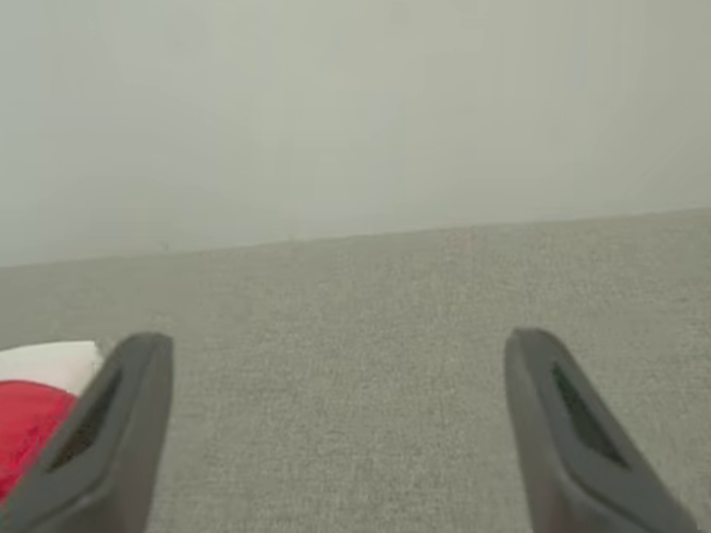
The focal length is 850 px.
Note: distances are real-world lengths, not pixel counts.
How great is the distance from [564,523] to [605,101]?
0.515 metres

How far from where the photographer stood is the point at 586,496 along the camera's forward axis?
0.261 ft

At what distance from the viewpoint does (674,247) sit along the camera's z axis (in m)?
0.399

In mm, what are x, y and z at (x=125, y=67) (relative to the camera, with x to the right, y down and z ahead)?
(-158, -136, 574)

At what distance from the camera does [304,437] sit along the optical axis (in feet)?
0.977

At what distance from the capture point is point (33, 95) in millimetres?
590

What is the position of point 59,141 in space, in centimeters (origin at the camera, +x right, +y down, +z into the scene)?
(-21.4, -9.0, 60.5)

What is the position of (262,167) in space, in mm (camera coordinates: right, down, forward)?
(-67, -71, 600)

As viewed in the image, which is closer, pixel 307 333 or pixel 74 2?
pixel 307 333

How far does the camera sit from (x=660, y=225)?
0.427m

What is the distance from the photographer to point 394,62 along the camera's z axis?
557 mm

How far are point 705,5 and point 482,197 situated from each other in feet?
0.618

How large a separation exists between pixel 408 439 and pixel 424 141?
1.068 feet

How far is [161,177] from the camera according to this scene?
2.005 feet

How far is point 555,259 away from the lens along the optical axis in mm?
401

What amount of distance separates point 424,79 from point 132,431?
1.621 ft

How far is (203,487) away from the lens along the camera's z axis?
0.282 m

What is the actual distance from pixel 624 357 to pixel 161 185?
393 mm

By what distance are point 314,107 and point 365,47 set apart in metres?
0.054
